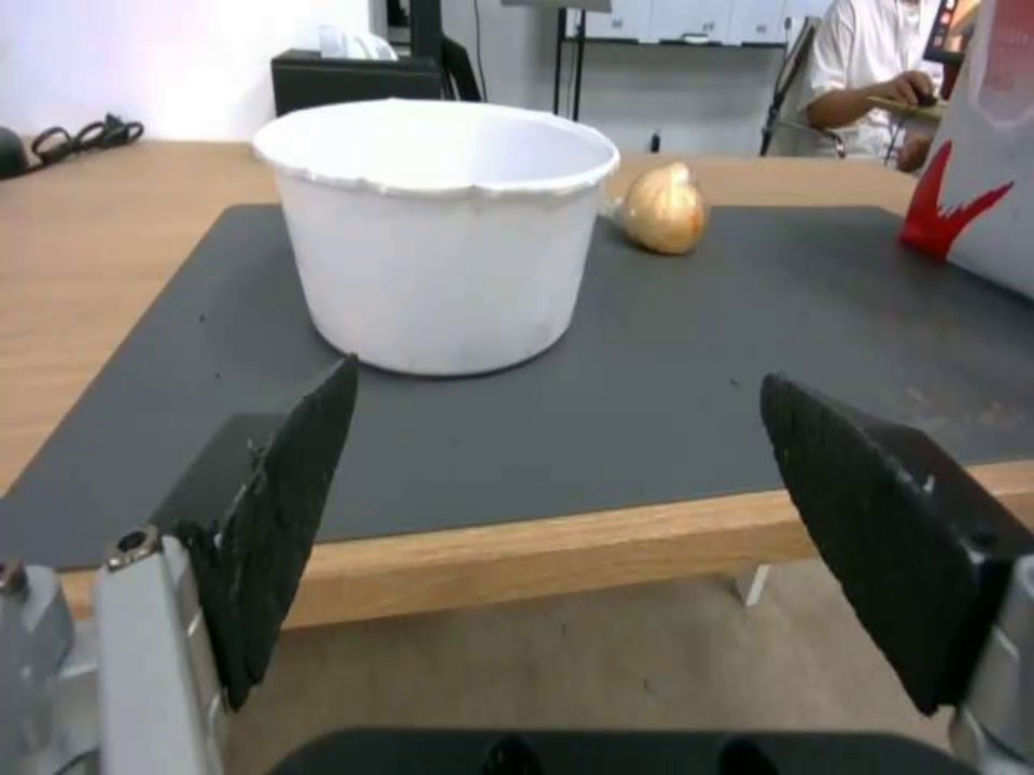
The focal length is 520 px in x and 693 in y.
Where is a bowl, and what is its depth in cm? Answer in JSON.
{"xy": [437, 230], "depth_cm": 28.4}
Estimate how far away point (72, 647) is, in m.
0.078
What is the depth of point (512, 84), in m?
2.932
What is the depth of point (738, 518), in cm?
26.4
